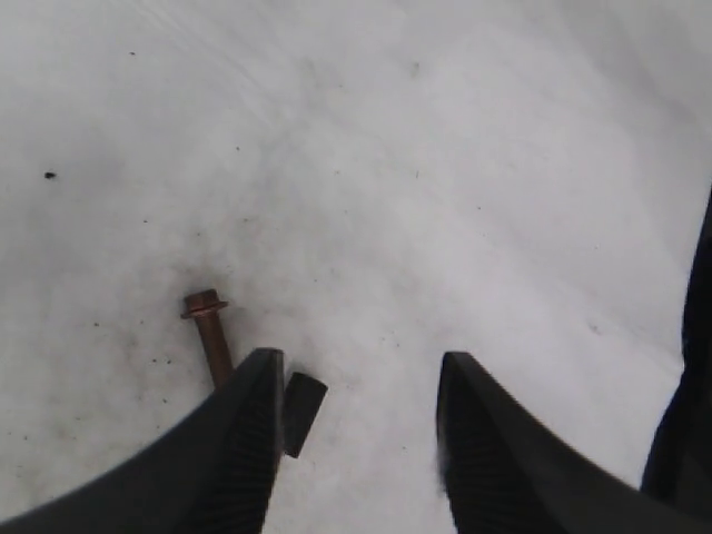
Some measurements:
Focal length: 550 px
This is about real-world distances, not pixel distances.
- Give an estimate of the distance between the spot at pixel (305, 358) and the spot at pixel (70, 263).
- 0.111 metres
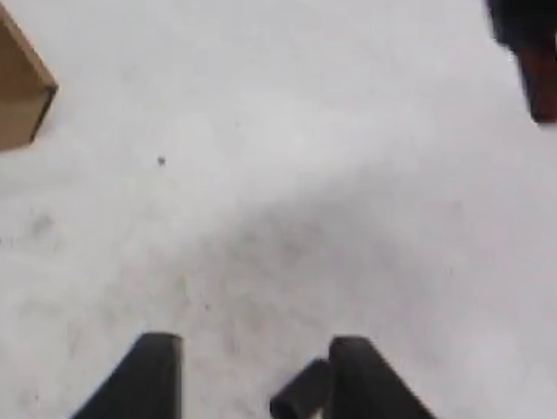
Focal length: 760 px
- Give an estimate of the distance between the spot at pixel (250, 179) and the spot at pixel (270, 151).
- 0.032 metres
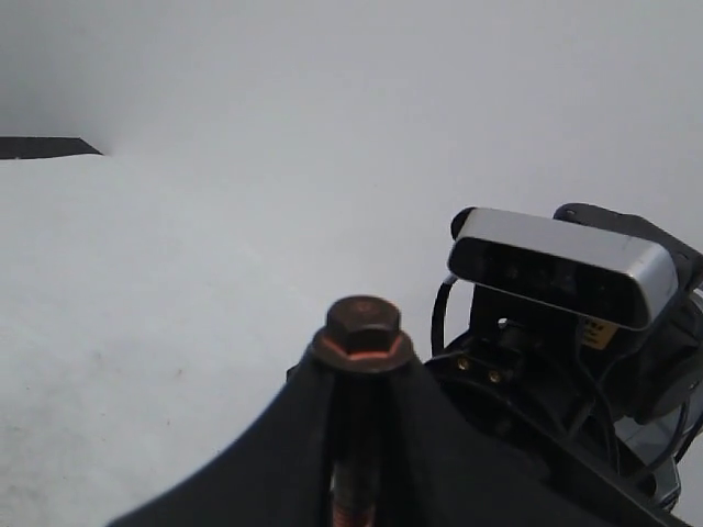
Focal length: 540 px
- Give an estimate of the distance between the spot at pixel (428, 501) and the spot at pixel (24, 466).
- 0.348 metres
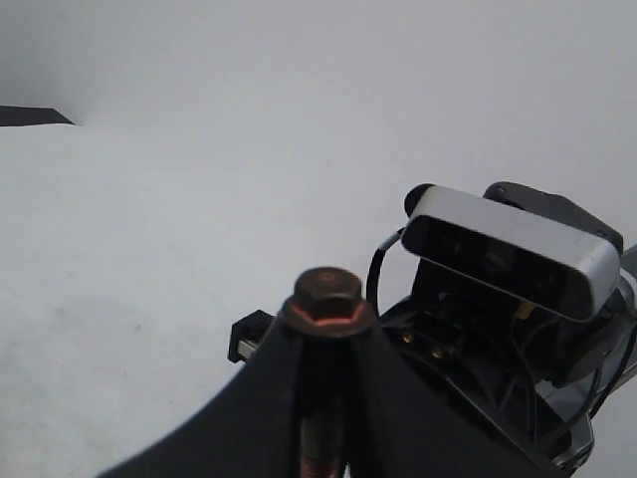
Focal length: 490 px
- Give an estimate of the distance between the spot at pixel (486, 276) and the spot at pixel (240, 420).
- 0.138 metres
